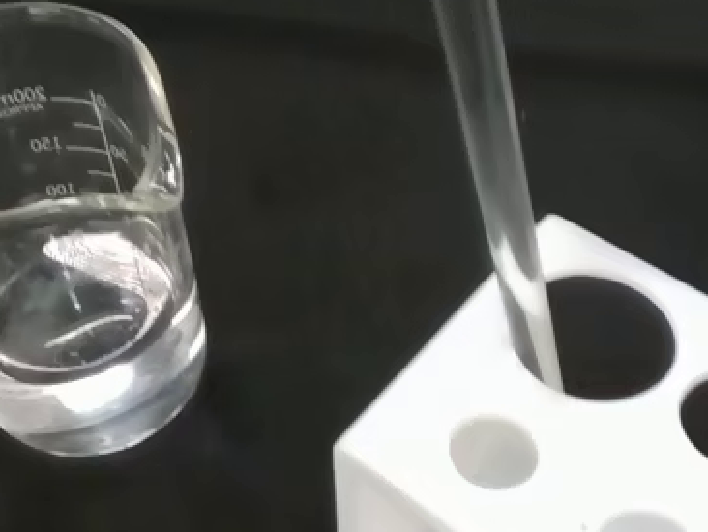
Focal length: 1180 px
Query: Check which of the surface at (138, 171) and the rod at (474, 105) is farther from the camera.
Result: the surface at (138, 171)
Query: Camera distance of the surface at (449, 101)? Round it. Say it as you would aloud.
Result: thirty-nine centimetres
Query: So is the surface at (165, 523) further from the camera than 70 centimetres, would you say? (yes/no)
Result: no
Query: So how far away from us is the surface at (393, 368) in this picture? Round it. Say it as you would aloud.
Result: thirty-three centimetres
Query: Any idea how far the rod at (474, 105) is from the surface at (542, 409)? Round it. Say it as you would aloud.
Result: six centimetres
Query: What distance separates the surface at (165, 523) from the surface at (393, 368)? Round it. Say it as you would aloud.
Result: eight centimetres
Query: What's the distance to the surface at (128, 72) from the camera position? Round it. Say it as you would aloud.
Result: twenty-seven centimetres
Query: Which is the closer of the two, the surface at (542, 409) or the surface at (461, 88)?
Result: the surface at (461, 88)
